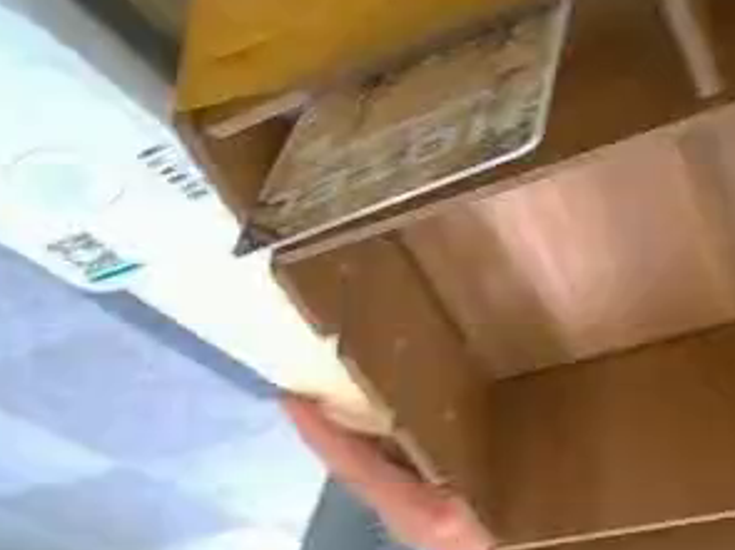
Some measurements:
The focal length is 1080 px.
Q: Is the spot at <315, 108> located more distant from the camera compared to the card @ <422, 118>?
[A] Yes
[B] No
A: [A] Yes
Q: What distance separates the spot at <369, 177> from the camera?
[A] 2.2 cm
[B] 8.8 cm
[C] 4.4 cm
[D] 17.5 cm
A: [D] 17.5 cm
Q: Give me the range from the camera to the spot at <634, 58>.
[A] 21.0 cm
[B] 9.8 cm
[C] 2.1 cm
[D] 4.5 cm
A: [A] 21.0 cm
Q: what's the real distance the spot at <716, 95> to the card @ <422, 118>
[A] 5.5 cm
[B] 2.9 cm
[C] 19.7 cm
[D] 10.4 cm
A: [A] 5.5 cm
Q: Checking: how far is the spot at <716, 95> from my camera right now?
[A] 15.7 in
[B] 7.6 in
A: [B] 7.6 in
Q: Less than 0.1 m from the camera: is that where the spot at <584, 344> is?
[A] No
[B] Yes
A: [A] No
